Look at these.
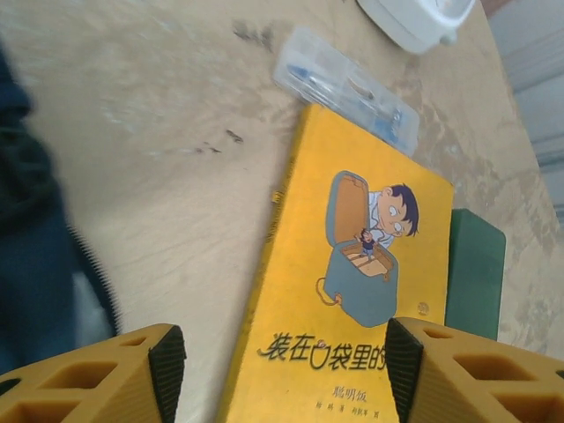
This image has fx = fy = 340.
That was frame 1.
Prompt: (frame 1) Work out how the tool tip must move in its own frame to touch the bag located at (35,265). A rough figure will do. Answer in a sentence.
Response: In the tool frame, the bag located at (35,265) is offset from the fingertips by 3 inches to the left, 0 inches up and 1 inch forward.

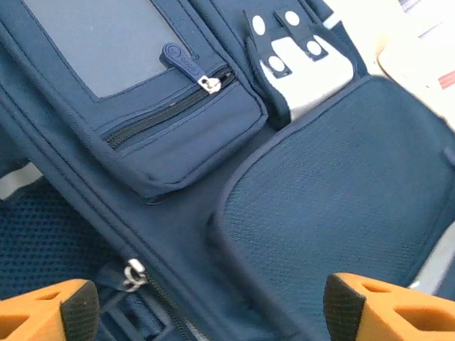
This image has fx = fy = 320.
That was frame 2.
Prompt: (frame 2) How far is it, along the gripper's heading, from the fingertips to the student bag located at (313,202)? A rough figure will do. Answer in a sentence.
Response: Along the gripper's pointing direction, the student bag located at (313,202) lies ahead of the fingertips by 3 inches.

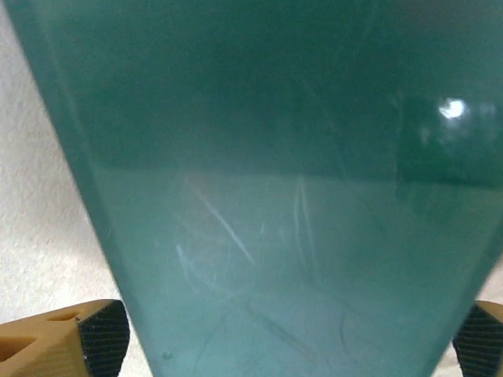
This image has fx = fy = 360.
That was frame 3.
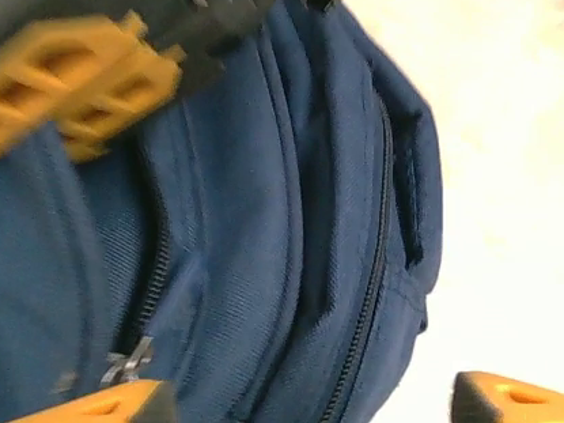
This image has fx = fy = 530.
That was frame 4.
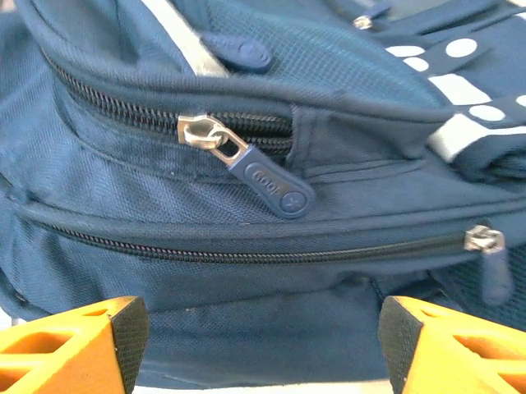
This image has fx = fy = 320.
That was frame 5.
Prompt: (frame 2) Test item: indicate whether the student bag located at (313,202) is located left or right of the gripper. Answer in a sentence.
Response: Relative to my fingers, the student bag located at (313,202) is on my right.

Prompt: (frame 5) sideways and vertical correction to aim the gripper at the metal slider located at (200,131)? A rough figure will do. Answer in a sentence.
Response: The gripper is lined up with the metal slider located at (200,131) once it moves 1 inch to the left and 2 inches up.

